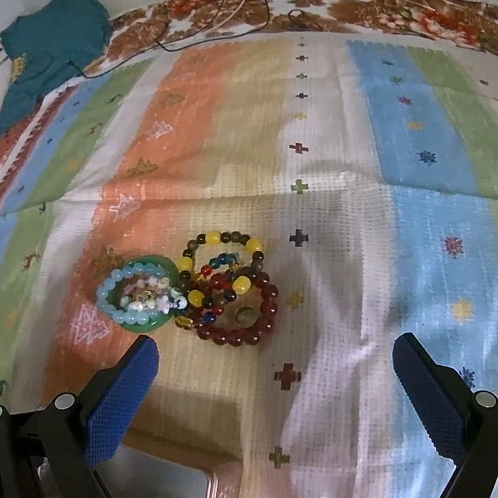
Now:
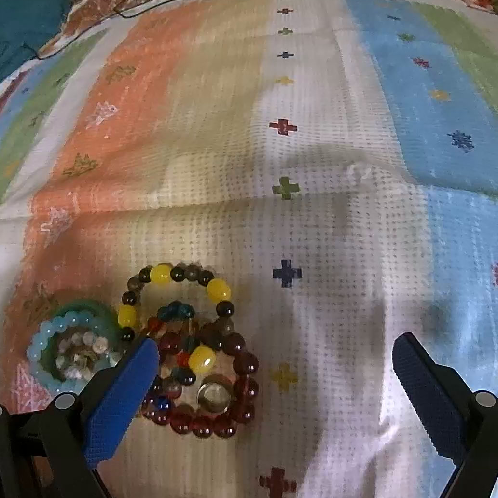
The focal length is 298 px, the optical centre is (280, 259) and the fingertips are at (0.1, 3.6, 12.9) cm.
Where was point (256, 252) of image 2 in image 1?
[279, 224]
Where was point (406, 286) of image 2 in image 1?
[377, 247]
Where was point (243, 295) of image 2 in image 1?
[269, 249]
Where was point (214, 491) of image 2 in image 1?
[238, 390]
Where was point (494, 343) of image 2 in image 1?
[445, 289]
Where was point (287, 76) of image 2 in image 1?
[302, 112]
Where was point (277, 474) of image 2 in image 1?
[287, 368]
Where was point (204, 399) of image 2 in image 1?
[238, 318]
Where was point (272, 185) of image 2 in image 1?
[290, 184]
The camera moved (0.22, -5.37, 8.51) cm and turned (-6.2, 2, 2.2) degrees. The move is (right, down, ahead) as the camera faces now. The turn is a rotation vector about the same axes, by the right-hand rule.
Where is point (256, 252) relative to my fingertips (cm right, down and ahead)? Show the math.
In image 1: (279, 224)
Lens distortion: small
With the camera's turn undone = (279, 224) rotated by (6.2, -2, -2.2) degrees = (266, 191)
Shift in y = 191 − 252 = -61 px
Pixels from centre = 191 − 259 = -68 px
Depth = (focal length × move down − pixels from centre × move ahead) ÷ shift = (298 × (-5.37) − (-68) × 8.51) ÷ (-61) = (-1600.26 − (-578.68)) ÷ (-61) = -1021.58 ÷ (-61) = 16.7 cm
Right of the camera = (x − centre x) × depth ÷ focal length = (256 − 280) × 16.7 ÷ 298 = -1.3 cm
Down from the camera = (y − centre y) × depth ÷ focal length = (252 − 259) × 16.7 ÷ 298 = -0.4 cm
Offset = (right, down, depth) − fingertips = (-1.3, -0.4, 16.7) − (0.1, 3.6, 12.9) = (-1.4, -4.0, 3.8) cm
Between the fingers? no
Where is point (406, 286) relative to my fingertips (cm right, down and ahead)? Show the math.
In image 1: (377, 247)
Lens distortion: small
With the camera's turn undone = (377, 247) rotated by (6.2, -2, -2.2) degrees = (365, 211)
Shift in y = 211 − 286 = -75 px
Pixels from centre = 211 − 259 = -48 px
Depth = (focal length × move down − pixels from centre × move ahead) ÷ shift = (298 × (-5.37) − (-48) × 8.51) ÷ (-75) = (-1600.26 − (-408.48)) ÷ (-75) = -1191.78 ÷ (-75) = 15.9 cm
Right of the camera ≈ 7.2 cm
Down from the camera ≈ 1.6 cm
Offset = (right, down, depth) − fingertips = (7.2, 1.6, 15.9) − (0.1, 3.6, 12.9) = (7.1, -2.0, 3.0) cm
Between the fingers? no
